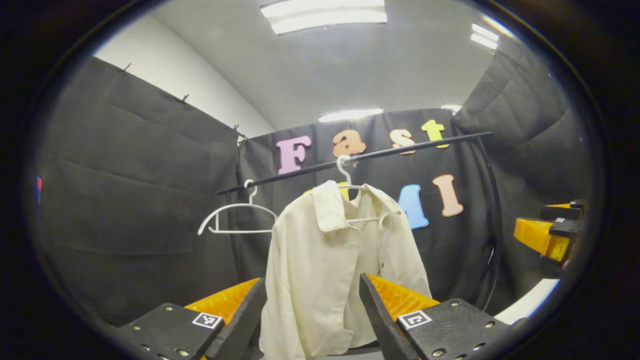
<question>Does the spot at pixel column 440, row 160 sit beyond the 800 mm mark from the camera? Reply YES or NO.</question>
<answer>YES</answer>
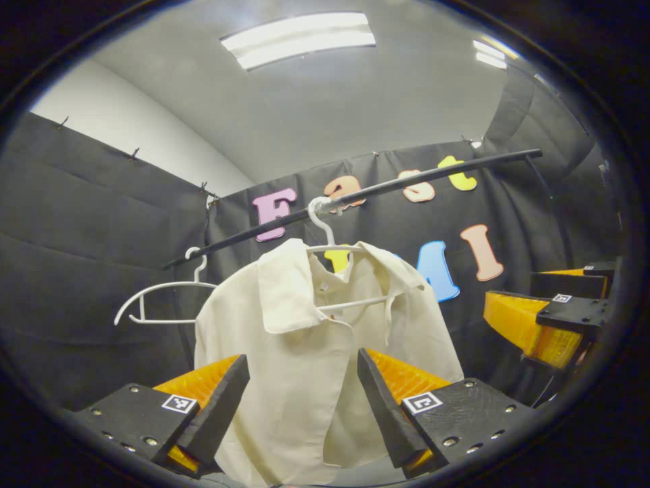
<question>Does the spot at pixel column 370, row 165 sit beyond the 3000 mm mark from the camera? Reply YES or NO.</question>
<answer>NO</answer>
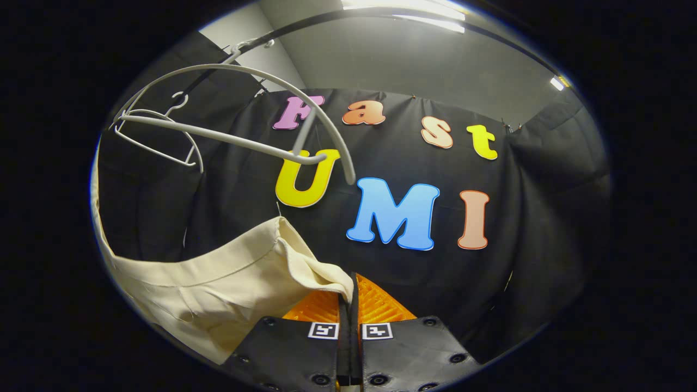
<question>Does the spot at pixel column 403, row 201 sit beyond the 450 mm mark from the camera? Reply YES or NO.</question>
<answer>YES</answer>
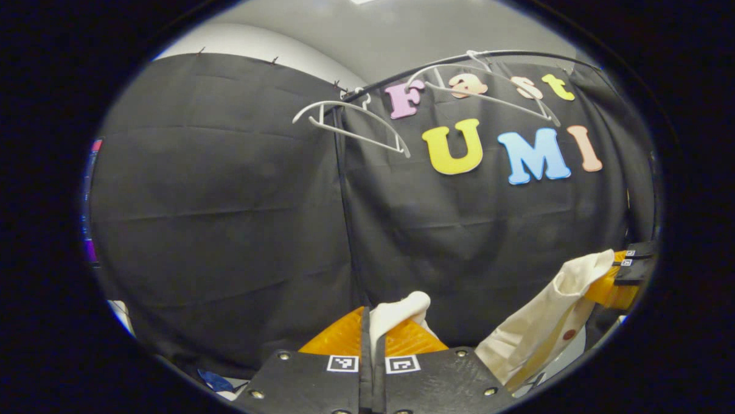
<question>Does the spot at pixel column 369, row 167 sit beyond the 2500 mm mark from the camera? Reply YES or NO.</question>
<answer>NO</answer>
